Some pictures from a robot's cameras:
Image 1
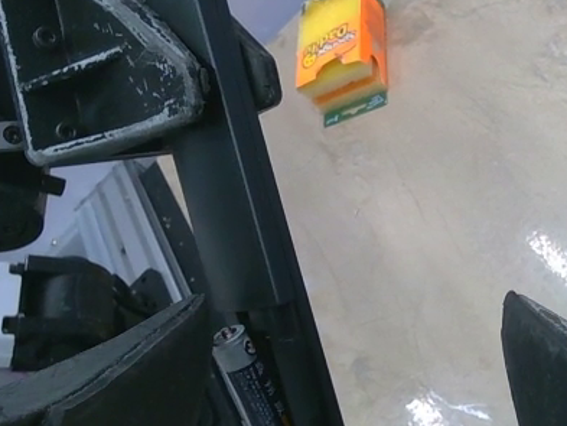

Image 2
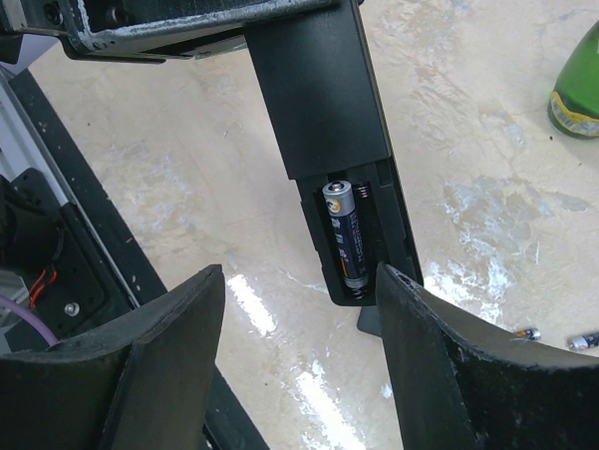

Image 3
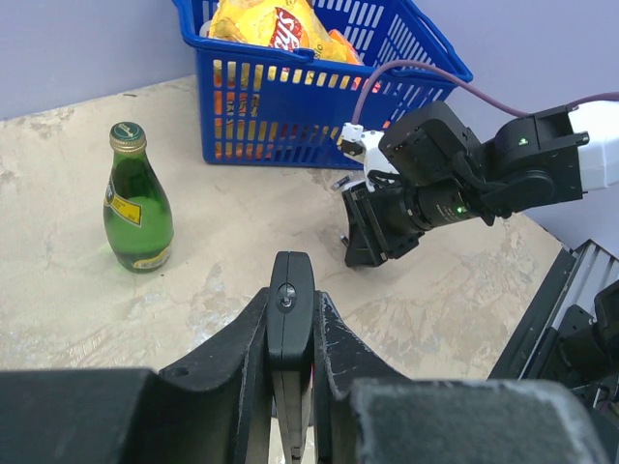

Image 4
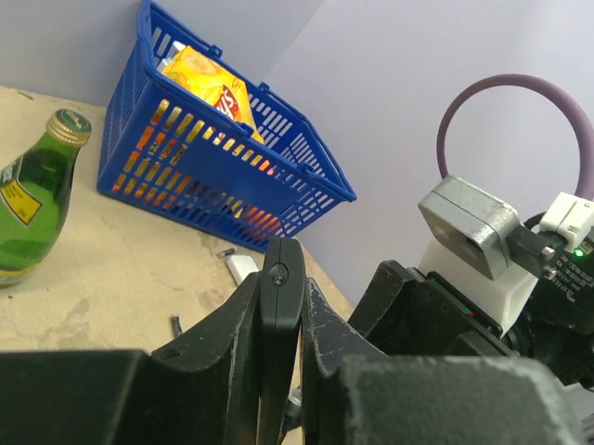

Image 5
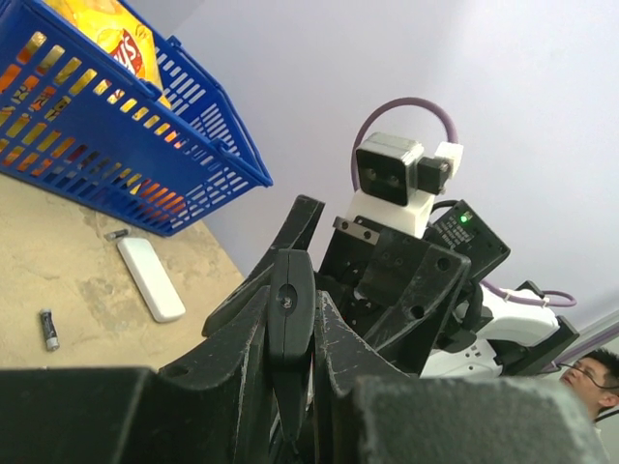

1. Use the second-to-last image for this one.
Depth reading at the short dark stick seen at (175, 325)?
It's 43.8cm away.
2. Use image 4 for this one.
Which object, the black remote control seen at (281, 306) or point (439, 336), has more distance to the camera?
Point (439, 336).
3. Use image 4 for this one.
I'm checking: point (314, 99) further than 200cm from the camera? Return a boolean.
false
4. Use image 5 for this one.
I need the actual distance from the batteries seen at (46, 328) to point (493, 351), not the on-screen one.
Estimated: 55.0cm.
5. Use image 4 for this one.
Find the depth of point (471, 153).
I'd say 71.6cm.
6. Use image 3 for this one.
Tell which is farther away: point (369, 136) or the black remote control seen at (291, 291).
Point (369, 136) sits farther back.
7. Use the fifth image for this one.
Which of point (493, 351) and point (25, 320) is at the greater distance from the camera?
Point (493, 351) is farther.
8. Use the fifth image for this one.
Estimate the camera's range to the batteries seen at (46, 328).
Around 36.3cm.
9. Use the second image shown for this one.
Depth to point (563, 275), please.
The camera is 31.1cm from point (563, 275).
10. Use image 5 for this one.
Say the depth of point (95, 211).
About 53.7cm from the camera.
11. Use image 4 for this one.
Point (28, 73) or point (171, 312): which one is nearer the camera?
Should be point (171, 312).
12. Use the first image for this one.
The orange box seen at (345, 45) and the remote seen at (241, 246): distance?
Somewhere around 40.2cm.
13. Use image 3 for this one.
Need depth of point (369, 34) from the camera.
Roughly 71.1cm from the viewpoint.
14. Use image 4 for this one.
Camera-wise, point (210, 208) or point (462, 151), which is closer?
The nearer one is point (210, 208).
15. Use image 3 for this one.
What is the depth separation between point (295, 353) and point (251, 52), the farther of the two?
The gap is 31.6cm.
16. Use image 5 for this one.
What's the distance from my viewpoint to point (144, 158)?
48.9cm or so.
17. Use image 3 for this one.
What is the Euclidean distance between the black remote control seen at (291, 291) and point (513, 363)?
roughly 50.5cm
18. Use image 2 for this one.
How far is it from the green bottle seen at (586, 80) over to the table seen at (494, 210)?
roughly 11.5cm
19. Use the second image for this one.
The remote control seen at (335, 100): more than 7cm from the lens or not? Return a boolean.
true
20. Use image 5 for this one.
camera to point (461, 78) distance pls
About 72.2cm.
